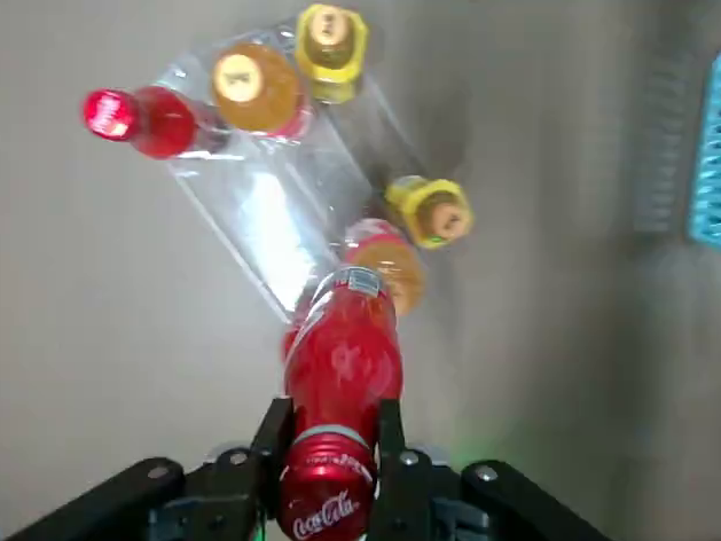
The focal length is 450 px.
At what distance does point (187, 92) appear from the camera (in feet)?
1.304

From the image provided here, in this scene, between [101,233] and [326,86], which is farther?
[101,233]

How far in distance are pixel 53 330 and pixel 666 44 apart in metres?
0.904

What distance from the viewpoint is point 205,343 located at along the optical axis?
2.084ft

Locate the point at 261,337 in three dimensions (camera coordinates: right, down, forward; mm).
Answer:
(-141, 96, 636)

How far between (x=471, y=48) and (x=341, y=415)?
0.549 m

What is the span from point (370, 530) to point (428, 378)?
0.607 meters

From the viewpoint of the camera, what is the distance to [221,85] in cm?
28.4

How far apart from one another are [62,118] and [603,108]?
2.268ft

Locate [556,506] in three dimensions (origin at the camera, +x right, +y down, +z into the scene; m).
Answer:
(0.040, 0.048, 0.089)

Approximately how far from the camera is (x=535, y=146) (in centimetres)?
58.8

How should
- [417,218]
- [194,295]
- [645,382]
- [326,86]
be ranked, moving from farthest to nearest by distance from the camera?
[645,382]
[194,295]
[326,86]
[417,218]

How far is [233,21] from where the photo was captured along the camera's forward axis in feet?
1.761

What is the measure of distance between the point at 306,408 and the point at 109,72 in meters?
0.574

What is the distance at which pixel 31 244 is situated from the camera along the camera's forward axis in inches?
23.26

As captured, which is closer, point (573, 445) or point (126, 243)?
point (126, 243)

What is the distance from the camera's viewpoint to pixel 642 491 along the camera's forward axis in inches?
28.83

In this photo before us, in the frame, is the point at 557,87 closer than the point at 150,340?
Yes

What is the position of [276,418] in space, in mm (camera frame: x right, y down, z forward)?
(-25, 44, 131)

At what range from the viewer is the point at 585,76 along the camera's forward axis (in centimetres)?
56.9

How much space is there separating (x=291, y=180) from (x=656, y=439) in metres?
0.701

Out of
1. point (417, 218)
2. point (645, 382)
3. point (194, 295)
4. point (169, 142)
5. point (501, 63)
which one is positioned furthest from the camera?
point (645, 382)

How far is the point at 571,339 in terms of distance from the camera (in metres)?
0.658
